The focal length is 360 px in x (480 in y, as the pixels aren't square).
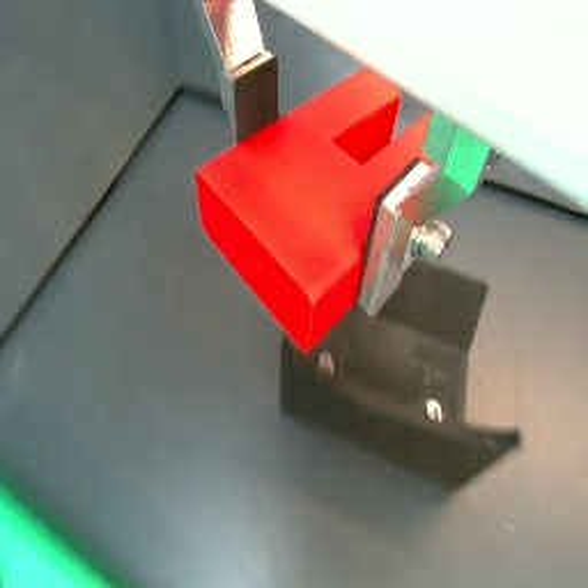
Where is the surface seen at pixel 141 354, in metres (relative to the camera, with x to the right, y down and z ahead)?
(-0.108, 0.032, 0.265)

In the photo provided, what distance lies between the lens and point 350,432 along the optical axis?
228mm

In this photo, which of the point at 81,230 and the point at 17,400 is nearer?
the point at 17,400

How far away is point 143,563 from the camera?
0.682 ft

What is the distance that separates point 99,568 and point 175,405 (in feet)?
0.267

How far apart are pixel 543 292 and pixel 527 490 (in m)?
0.129

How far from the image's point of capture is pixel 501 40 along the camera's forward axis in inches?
2.37

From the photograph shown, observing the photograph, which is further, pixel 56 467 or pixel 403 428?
pixel 56 467

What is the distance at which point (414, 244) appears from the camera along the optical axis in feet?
0.369

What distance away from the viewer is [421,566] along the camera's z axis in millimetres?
209

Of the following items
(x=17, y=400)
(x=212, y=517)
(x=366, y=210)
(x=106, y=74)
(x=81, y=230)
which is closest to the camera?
(x=366, y=210)

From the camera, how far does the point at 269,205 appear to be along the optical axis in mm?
138

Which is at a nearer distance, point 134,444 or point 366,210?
point 366,210

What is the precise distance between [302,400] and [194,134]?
25.4cm

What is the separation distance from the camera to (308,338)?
0.123 metres

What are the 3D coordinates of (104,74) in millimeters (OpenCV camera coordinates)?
(-171, -156, 334)

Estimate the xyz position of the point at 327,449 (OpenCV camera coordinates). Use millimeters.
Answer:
(27, 76, 238)

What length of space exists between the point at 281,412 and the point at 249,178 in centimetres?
14.0

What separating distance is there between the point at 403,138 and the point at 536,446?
18.8cm

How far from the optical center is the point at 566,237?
1.048 ft

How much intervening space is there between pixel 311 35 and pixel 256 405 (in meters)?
0.278

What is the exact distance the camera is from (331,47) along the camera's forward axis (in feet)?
1.160

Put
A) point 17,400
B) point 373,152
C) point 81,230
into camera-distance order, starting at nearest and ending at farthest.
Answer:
point 373,152 → point 17,400 → point 81,230
